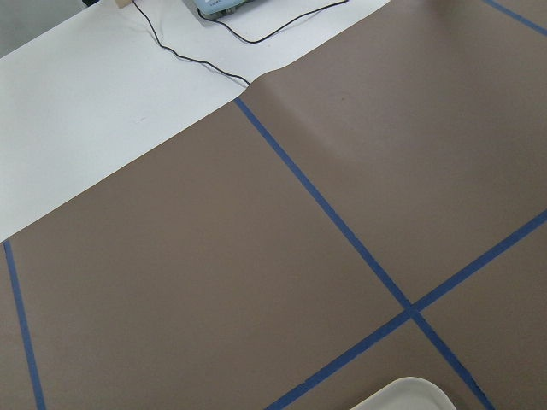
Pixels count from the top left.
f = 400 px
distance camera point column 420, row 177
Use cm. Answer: Approx. 48.3cm
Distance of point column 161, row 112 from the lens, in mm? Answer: Approx. 796mm
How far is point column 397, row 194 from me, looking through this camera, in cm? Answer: Approx. 47.9cm
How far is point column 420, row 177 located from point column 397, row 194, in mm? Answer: Approx. 36mm
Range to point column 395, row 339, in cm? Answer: Approx. 40.2cm
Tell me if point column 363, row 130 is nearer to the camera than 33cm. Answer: No
